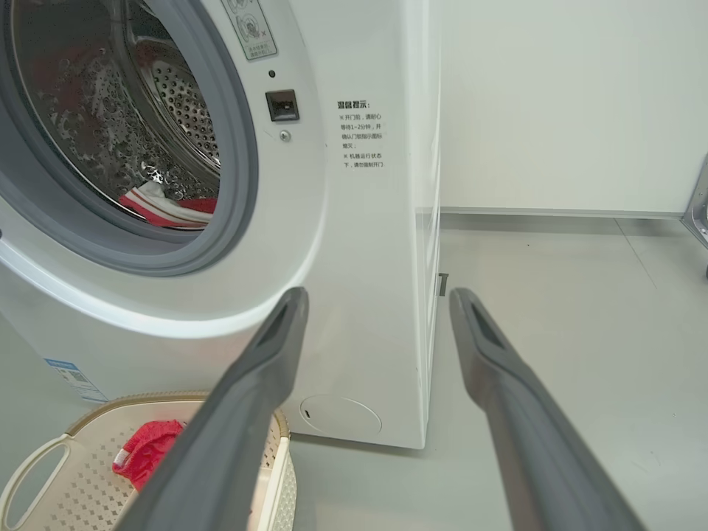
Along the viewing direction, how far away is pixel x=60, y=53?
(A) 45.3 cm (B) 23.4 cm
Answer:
(A)
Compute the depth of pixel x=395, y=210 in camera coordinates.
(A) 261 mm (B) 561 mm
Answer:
(A)
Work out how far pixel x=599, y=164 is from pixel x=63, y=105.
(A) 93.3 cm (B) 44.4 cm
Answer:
(A)
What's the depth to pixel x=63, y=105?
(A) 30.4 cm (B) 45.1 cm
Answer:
(B)
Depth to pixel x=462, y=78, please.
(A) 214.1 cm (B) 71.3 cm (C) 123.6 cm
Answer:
(B)
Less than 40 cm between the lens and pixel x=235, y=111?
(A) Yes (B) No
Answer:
(A)
